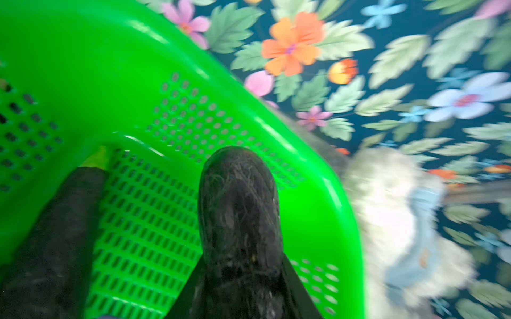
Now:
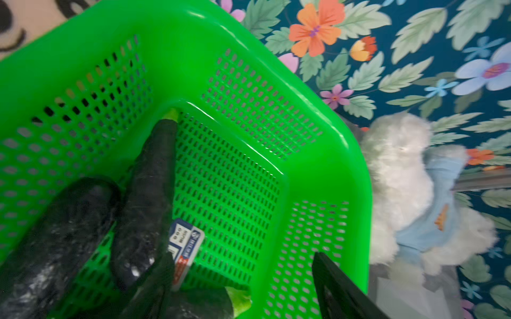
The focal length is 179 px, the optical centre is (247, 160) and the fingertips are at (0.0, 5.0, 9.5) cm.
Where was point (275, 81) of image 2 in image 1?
[243, 118]
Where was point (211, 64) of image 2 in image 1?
[154, 90]
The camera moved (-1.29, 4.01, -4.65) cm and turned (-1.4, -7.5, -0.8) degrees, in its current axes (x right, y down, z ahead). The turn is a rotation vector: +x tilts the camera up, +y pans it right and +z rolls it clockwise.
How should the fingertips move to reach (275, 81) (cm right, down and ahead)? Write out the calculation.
Same point in image 1: (243, 118)
Lens distortion: small, but non-square pixels can throw off triangulation
Depth ≈ 17.2 cm
Right of the camera ≈ 2.7 cm
Down from the camera ≈ -7.1 cm
From the fingertips = (right, down, depth) - fingertips = (2.7, -7.1, 17.2) - (0.0, 5.0, 9.5) = (2.7, -12.1, 7.7) cm
Between the fingers? no
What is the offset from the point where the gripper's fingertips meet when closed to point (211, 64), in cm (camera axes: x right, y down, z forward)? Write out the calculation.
Same point in image 1: (154, 90)
Lens distortion: small
With the camera's turn undone = (154, 90) rotated by (1.4, 7.5, 0.8) degrees = (182, 88)
Disparity in x = 182 - 211 = -29 px
Pixels from centre = 182 - 247 = -65 px
Depth = (focal length × move right - pixels from centre × move ahead) / disparity = (179 × (-1.29) - (-65) × (-4.65)) / (-29) = (-230.91 - 302.25) / (-29) = -533.16 / (-29) = 18.4 cm
Right of the camera ≈ -3.7 cm
Down from the camera ≈ -9.3 cm
From the fingertips = (right, down, depth) - fingertips = (-3.7, -9.3, 18.4) - (0.0, 5.0, 9.5) = (-3.7, -14.3, 8.9) cm
Between the fingers? no
